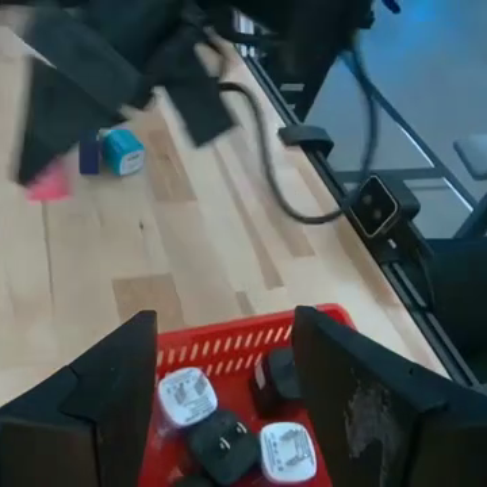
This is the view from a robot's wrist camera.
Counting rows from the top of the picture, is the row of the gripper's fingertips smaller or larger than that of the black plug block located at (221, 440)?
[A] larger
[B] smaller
[B] smaller

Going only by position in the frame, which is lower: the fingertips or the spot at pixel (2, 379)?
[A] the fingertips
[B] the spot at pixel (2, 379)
[B] the spot at pixel (2, 379)

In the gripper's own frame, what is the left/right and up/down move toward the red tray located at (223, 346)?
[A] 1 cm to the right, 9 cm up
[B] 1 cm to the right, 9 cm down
[B] 1 cm to the right, 9 cm down

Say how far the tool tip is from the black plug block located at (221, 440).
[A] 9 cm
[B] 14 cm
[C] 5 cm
[B] 14 cm

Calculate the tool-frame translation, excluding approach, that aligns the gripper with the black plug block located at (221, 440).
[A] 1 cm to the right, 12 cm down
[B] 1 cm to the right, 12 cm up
[A] 1 cm to the right, 12 cm down

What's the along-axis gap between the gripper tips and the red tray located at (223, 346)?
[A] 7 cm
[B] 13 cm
[B] 13 cm

